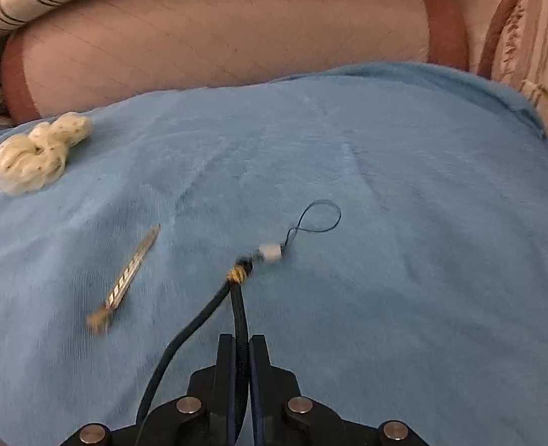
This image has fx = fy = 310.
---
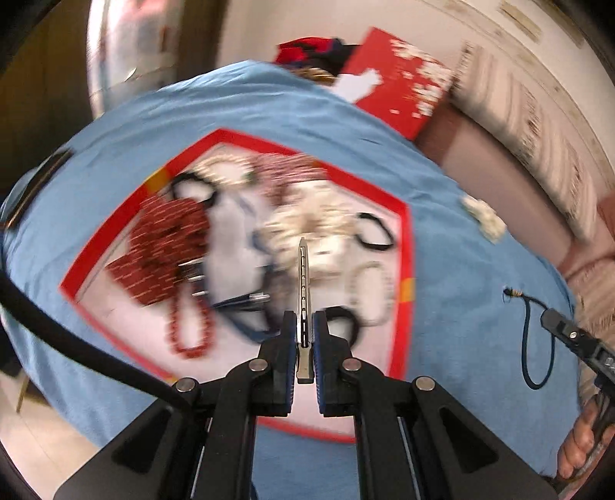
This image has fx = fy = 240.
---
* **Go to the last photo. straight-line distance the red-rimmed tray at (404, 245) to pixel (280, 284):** 14.8 cm.
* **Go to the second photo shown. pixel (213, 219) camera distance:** 20.5 cm.
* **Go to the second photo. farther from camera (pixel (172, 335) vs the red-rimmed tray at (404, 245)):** The red-rimmed tray at (404, 245).
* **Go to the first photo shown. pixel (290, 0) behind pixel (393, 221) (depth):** 13.7 cm.
